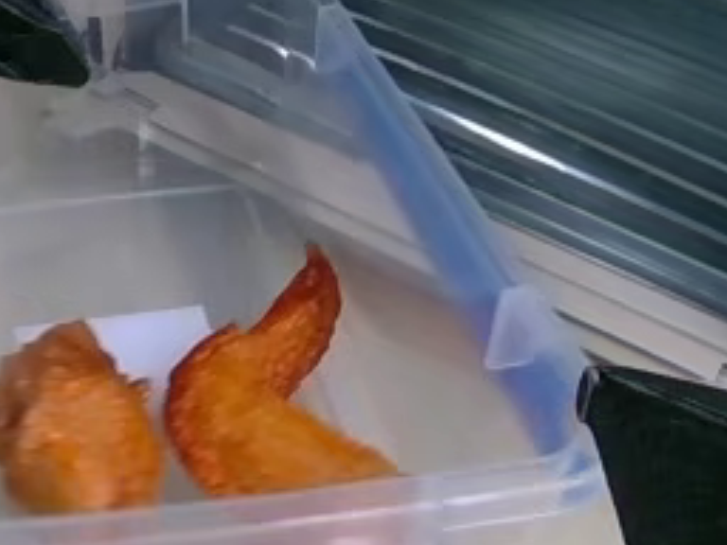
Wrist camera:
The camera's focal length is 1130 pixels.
In the real scene, pixel x=205, y=302 and pixel x=671, y=319 are separated by 12.7 centimeters, point to point.
Of pixel x=211, y=347 and pixel x=205, y=302, nearest the camera position is pixel x=211, y=347.
As far as I can tell, pixel x=671, y=319 is 31.2 centimeters from the camera.
The segment joining pixel x=174, y=452 and pixel x=282, y=353 has a length of 3.5 centimeters.
